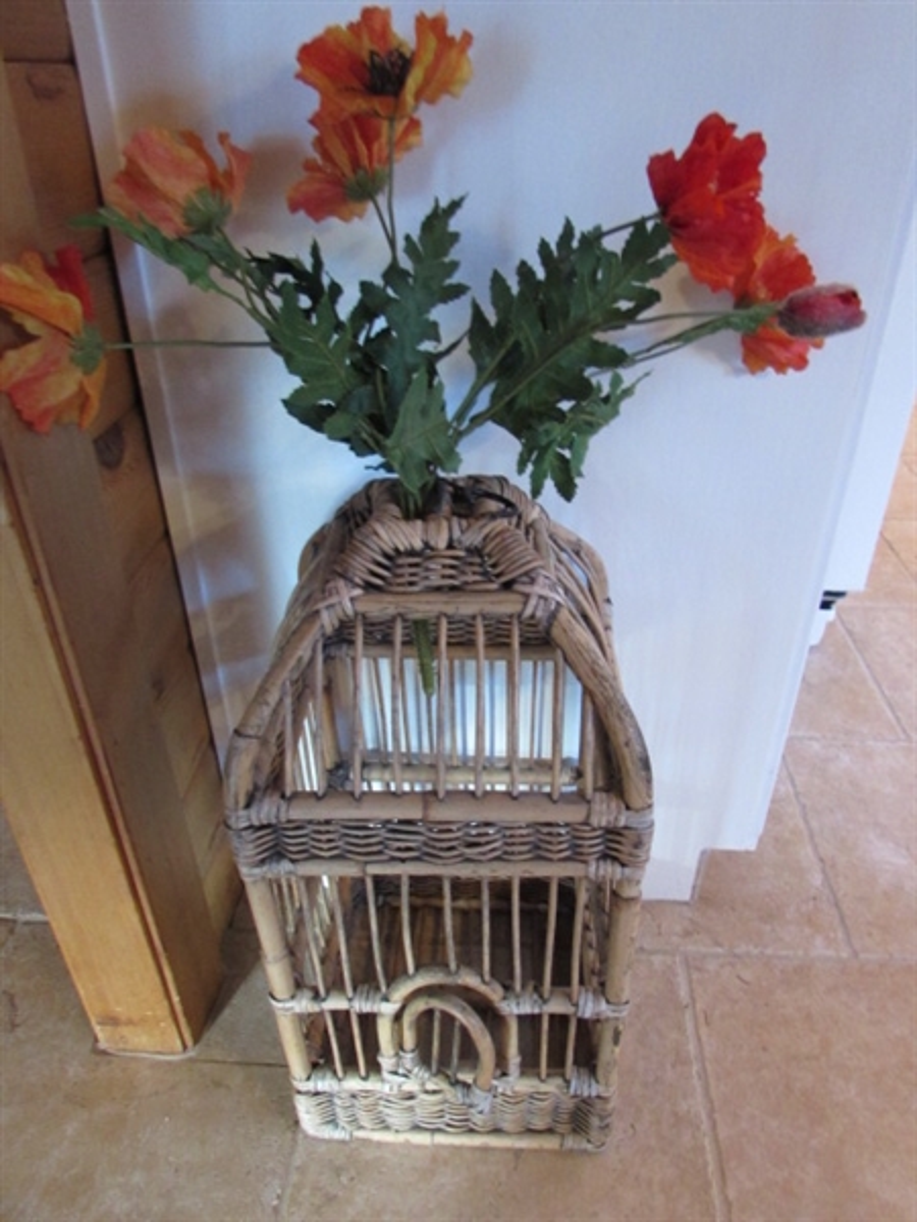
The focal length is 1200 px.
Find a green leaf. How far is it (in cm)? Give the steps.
Pixel: (563, 345)
Opposite edges: (520, 471), (640, 223)
Size in the image = sqrt((640 - 520)^2 + (471 - 223)^2) = 276 px
Real size ≈ 16.5 cm
Depth = focal length * real size / size in the image = 1200 * 16.5 / 276 = 71.7 cm
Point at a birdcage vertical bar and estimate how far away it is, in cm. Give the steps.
Pixel: (347, 974)
Opposite edges: (333, 876), (363, 1076)
Size in the image = sqrt((363 - 333)^2 + (1076 - 876)^2) = 202 px
Real size ≈ 13.8 cm
Depth = focal length * real size / size in the image = 1200 * 13.8 / 202 = 82.0 cm
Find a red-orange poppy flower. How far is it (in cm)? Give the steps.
Pixel: (712, 200)
Opposite edges: (710, 115), (714, 290)
Size in the image = sqrt((714 - 710)^2 + (290 - 115)^2) = 175 px
Real size ≈ 9.8 cm
Depth = focal length * real size / size in the image = 1200 * 9.8 / 175 = 67.2 cm
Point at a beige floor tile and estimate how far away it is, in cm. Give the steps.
Pixel: (545, 1178)
Opposite edges: (288, 1218), (695, 1104)
Size in the image = sqrt((695 - 288)^2 + (1218 - 1104)^2) = 423 px
Real size ≈ 31.5 cm
Depth = focal length * real size / size in the image = 1200 * 31.5 / 423 = 89.4 cm
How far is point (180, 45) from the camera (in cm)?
76.7
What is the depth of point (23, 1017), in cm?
101.5
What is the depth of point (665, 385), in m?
0.848
